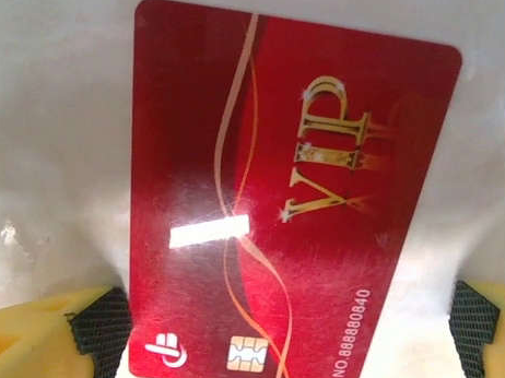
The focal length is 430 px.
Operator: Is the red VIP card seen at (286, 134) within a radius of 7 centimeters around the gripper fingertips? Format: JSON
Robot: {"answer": true}
